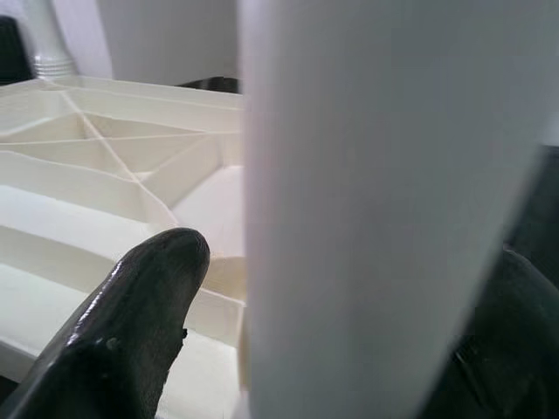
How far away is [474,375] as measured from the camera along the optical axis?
0.07 meters

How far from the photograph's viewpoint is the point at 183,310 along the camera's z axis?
82mm

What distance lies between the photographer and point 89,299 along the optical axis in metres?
0.07

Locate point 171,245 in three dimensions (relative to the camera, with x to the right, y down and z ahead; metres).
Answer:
(-0.025, 0.009, 0.080)

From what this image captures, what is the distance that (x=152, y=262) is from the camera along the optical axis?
0.07 metres

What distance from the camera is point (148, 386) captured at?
6.5 centimetres

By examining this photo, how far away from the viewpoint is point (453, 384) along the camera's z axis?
0.07 meters

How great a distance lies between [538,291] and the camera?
2.34 inches

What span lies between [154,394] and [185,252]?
0.098ft

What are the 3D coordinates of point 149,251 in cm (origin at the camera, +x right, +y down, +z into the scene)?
(-2.7, 1.0, 7.4)

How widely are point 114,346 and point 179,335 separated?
0.082ft

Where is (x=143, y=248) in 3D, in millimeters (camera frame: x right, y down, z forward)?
(-30, 9, 77)

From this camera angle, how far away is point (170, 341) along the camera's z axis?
7.5 centimetres

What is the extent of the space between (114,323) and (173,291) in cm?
1.8

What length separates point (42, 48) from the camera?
44.9 cm

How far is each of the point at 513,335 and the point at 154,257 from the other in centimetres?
6.8
